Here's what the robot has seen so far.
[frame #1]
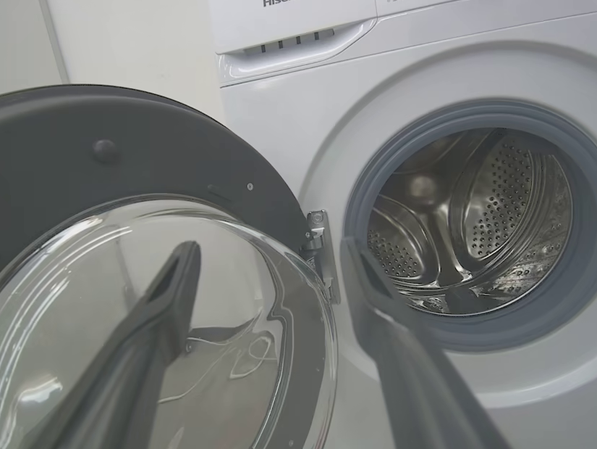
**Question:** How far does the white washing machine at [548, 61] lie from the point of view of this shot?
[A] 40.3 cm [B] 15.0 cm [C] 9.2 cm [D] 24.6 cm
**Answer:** A

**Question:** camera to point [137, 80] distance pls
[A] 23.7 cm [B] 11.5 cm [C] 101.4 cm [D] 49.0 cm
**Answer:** C

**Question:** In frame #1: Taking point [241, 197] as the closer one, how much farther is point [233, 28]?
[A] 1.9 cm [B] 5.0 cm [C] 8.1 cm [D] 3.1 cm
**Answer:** C

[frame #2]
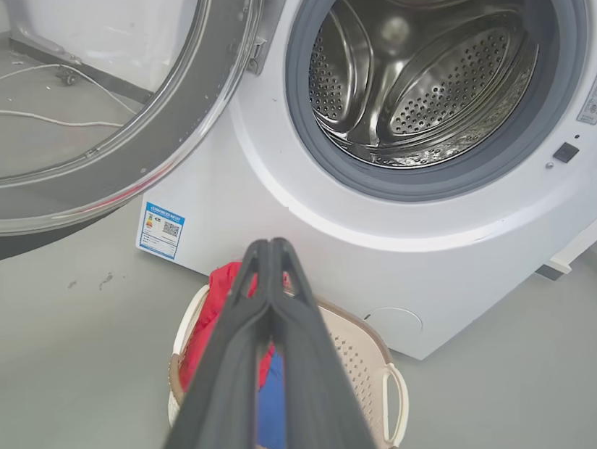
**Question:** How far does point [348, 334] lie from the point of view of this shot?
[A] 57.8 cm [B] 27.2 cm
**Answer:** A

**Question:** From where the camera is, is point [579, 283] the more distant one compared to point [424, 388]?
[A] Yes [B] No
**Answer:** A

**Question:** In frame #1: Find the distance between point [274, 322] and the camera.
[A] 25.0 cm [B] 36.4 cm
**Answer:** B

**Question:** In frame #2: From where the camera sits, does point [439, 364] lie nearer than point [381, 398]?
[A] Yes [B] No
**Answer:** B

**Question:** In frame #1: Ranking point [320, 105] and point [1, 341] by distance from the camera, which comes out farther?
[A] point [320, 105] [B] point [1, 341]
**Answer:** A

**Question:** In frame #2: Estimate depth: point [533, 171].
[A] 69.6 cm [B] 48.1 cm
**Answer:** B

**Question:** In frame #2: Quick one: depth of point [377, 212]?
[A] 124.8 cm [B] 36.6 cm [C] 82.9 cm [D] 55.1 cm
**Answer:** D

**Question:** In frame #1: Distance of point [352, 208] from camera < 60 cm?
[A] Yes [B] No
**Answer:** A

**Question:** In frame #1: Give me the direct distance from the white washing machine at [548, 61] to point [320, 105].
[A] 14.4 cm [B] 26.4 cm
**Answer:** B

